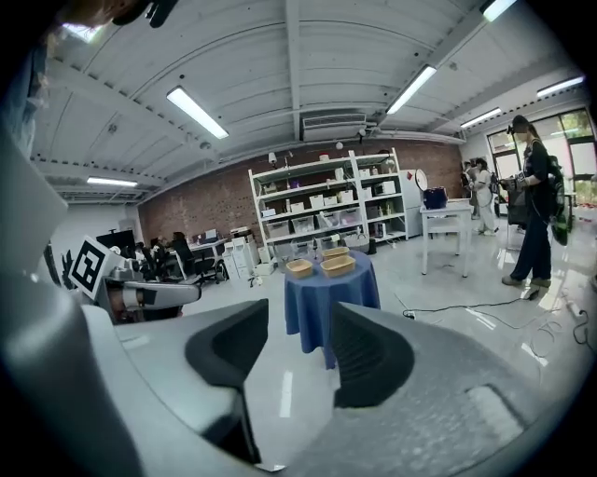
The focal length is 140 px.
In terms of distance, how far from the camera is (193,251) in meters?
2.918

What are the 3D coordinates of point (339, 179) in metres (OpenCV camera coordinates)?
(0.783, -1.038, 2.538)

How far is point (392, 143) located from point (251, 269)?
4.540 m

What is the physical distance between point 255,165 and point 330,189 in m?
1.842

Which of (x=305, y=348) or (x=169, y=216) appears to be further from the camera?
(x=169, y=216)

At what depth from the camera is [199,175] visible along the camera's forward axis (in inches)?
118.88

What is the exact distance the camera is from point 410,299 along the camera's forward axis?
41.85 inches

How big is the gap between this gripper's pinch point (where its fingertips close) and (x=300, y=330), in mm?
689

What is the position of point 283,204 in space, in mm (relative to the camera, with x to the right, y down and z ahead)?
(-328, -640, 3043)

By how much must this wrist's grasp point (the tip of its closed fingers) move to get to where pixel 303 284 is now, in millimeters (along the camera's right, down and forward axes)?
(33, 182, 518)

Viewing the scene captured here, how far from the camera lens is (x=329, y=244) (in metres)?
2.549

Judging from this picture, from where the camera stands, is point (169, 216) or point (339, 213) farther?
point (169, 216)

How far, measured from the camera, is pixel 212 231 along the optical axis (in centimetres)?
298.7

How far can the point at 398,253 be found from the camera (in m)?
2.089

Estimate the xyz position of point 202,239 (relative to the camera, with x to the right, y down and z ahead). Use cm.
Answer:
(-235.1, 15.7, 310.3)

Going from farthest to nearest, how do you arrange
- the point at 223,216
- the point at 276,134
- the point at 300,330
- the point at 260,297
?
the point at 223,216, the point at 276,134, the point at 260,297, the point at 300,330

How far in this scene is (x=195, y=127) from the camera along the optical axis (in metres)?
1.771

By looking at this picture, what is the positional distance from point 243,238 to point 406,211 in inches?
133.77

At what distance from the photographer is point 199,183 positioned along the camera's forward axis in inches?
122.19

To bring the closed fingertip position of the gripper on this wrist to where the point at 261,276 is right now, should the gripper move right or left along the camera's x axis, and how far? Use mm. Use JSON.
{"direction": "left", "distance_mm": 646}

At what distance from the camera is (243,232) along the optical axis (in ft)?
9.849

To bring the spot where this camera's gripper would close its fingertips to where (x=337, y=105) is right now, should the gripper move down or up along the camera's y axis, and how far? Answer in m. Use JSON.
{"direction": "up", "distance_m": 2.312}

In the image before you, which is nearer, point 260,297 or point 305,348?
point 305,348

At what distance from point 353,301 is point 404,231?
2.927 metres

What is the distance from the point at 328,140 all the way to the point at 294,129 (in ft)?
2.632

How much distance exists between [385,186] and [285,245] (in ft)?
8.088

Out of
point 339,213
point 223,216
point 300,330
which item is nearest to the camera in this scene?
point 300,330
